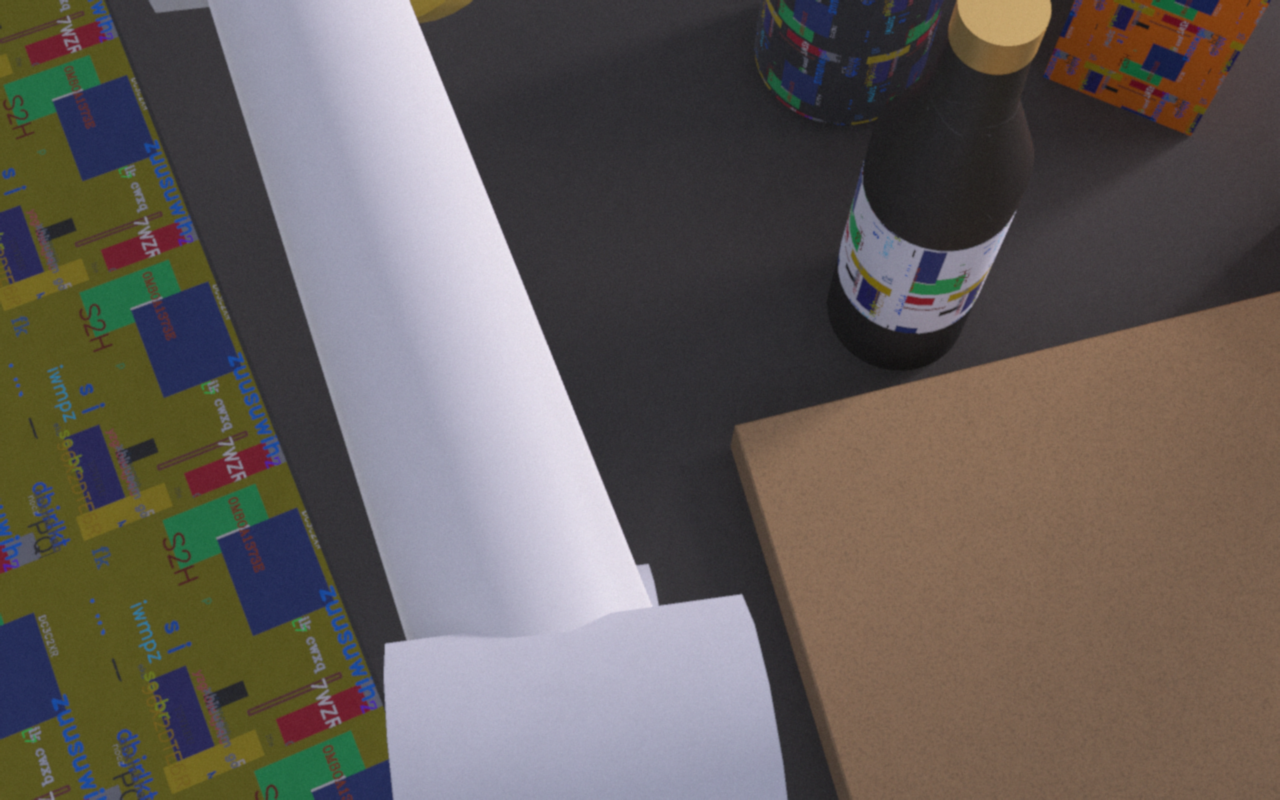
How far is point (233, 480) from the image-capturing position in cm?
153.9

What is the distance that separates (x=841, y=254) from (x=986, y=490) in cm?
11.2

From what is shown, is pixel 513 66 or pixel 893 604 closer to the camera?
pixel 893 604

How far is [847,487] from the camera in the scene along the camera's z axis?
2.472 ft

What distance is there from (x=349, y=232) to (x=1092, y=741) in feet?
1.386

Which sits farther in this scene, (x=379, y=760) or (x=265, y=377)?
(x=379, y=760)

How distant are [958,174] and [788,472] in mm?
156

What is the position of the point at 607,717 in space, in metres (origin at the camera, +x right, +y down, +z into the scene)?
(-0.006, 0.056, 0.332)

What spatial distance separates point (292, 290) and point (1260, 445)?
0.411 meters

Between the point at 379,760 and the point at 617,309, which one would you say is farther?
the point at 379,760

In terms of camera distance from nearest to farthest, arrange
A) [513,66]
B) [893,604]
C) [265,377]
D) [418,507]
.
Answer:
[418,507] → [893,604] → [265,377] → [513,66]

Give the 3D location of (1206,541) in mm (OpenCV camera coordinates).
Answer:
(227, 57, 749)

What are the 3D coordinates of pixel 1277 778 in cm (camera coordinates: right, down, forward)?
(24.3, 14.4, 71.4)

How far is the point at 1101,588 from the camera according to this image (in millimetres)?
740

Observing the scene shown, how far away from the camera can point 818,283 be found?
0.816 m

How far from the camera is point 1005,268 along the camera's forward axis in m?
0.821

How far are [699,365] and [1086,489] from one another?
16.9cm

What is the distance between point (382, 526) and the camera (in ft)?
1.251

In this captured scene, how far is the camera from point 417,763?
1.077 feet

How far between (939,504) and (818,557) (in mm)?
54

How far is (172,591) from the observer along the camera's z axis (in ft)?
4.930

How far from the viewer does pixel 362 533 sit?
0.769 m

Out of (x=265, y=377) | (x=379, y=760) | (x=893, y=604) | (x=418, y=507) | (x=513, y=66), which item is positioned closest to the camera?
(x=418, y=507)
